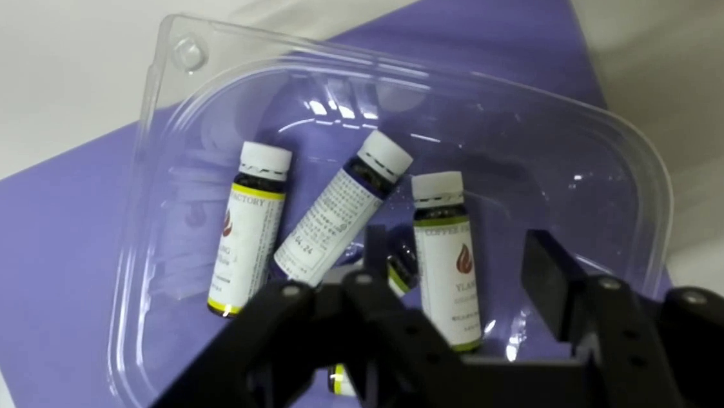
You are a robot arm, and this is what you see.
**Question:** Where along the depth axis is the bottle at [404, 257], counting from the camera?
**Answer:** Approx. 8 inches

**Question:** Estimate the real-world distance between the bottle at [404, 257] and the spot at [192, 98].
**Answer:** Approx. 5 inches

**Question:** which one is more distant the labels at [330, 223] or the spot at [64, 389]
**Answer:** The spot at [64, 389]

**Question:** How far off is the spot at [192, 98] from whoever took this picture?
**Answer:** Approx. 9 inches

